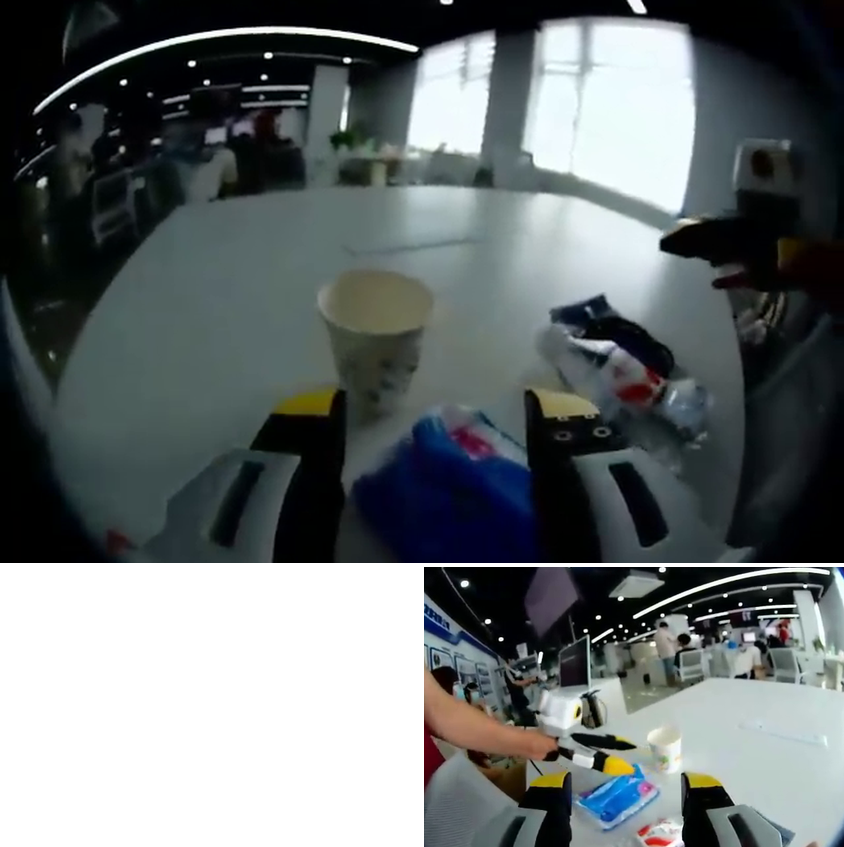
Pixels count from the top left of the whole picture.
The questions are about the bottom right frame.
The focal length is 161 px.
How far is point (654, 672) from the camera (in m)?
4.731
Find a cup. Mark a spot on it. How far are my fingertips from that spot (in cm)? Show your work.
Where the fingertips would meet: at (637, 769), depth: about 12.8 cm
Cup: at (666, 747), depth: about 28.2 cm
Forward = object depth - fingertip depth = 28.2 - 12.8 = 15.4 cm
Right of the fingertips: about 6.7 cm
Down from the fingertips: about 2.5 cm
Straight-line distance = sqrt(forward^2 + right^2 + down^2) = sqrt(15.4^2 + 6.7^2 + 2.5^2) = 17.0 cm
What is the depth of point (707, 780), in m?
0.085
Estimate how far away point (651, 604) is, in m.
4.165
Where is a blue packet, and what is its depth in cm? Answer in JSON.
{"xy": [617, 800], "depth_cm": 25.3}
